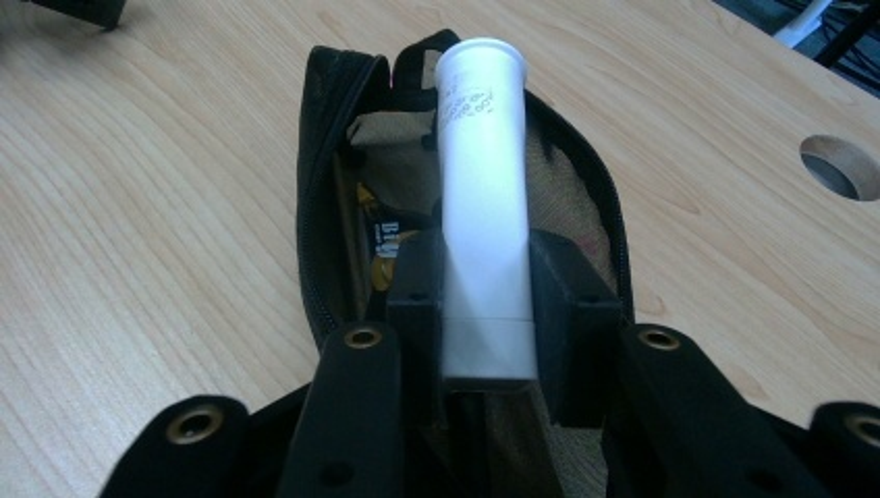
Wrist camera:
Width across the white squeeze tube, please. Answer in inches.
approx. 0.8 in
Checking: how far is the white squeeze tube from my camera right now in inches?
approx. 3.5 in
